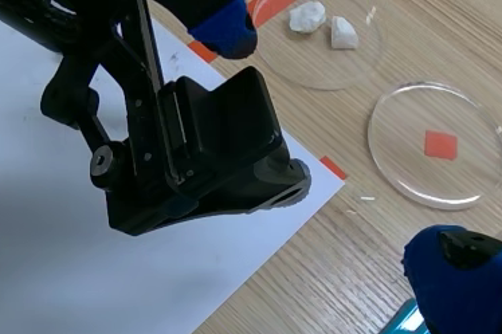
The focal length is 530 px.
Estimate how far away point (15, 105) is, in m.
0.31
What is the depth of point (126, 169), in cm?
18.1
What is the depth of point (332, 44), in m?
0.35
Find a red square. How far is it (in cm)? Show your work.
Location: (442, 145)
Opposite edges: (424, 142), (457, 148)
Size in the image = sqrt((457 - 424)^2 + (148 - 142)^2) = 34 px
Real size ≈ 2.2 cm
Depth = focal length * real size / size in the image = 530 * 2.2 / 34 = 34.3 cm
